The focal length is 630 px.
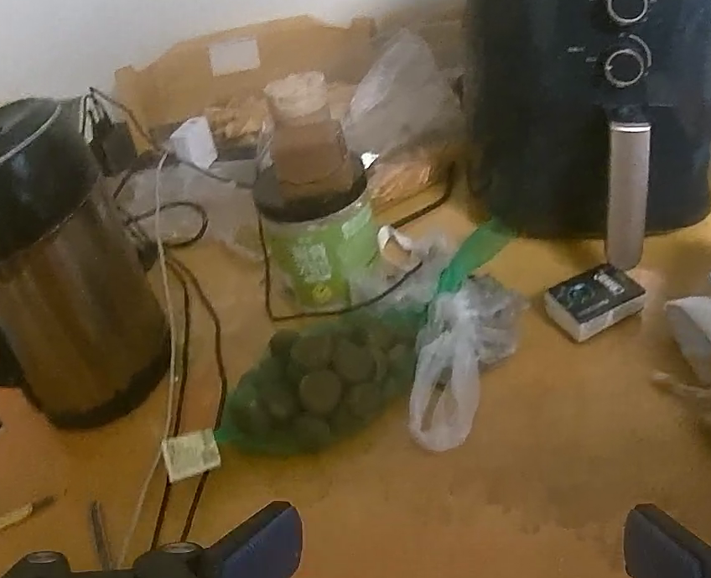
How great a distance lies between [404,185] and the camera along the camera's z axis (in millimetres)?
649

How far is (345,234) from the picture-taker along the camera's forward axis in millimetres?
500

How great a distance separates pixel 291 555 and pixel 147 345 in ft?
1.421

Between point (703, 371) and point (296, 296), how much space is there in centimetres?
34.0

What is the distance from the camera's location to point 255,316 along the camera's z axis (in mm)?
563

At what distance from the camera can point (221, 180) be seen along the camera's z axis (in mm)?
672

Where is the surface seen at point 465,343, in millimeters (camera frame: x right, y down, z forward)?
(82, 40, 458)

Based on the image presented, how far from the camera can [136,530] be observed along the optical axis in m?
0.412

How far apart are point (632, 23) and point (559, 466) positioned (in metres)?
0.332

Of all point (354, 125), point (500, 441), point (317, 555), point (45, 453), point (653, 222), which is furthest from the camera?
point (354, 125)

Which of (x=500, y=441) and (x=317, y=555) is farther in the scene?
(x=500, y=441)

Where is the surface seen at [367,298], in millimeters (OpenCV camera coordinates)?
(10, 8, 515)

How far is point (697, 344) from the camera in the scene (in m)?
0.405

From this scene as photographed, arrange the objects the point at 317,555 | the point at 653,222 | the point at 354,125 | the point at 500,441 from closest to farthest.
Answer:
the point at 317,555 < the point at 500,441 < the point at 653,222 < the point at 354,125

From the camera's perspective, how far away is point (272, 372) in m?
0.449

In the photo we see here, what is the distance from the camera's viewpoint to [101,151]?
758mm

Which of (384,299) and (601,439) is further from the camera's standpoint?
(384,299)

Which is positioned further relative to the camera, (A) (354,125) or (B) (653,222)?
(A) (354,125)

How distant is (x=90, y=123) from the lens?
756 mm

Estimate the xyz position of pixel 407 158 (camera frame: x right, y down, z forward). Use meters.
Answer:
(0.054, -0.143, 0.671)

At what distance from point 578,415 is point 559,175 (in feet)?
0.694

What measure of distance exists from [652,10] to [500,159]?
0.191 metres

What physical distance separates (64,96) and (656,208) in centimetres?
89.5
